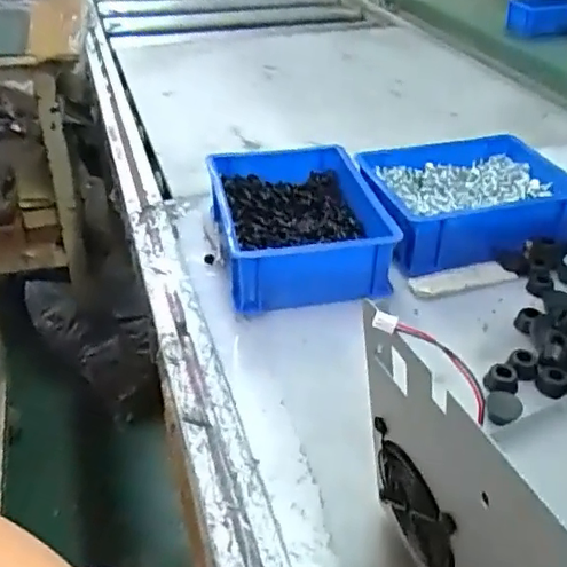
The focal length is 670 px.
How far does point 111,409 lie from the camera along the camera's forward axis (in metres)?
1.513

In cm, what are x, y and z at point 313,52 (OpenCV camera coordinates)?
(5.3, -41.1, 116.4)

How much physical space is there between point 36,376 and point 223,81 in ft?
2.930

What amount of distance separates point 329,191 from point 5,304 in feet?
3.669

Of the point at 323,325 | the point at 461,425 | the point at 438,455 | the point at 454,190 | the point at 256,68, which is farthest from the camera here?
the point at 256,68

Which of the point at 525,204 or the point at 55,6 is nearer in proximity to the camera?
the point at 525,204

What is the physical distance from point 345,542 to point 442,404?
17.3cm

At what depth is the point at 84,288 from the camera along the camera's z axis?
1.561 metres

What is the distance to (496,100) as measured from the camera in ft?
3.419

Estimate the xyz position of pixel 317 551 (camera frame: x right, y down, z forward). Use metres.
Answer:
(0.020, 0.155, 0.404)

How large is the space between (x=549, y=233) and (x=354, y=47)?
2.142 feet

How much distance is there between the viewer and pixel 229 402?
0.499 metres

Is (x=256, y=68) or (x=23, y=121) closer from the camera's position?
(x=256, y=68)

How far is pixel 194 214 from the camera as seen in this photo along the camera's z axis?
713 mm

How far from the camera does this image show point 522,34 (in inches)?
53.76

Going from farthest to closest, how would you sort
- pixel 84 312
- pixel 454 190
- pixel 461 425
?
pixel 84 312
pixel 454 190
pixel 461 425

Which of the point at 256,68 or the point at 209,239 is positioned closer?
the point at 209,239

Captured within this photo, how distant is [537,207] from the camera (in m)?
0.633

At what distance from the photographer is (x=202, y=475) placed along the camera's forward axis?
0.444m

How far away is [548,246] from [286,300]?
0.823ft

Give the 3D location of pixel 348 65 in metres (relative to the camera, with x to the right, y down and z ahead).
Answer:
(0.111, -0.369, 1.113)

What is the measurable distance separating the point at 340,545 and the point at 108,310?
3.935 feet

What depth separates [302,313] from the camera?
22.65 inches
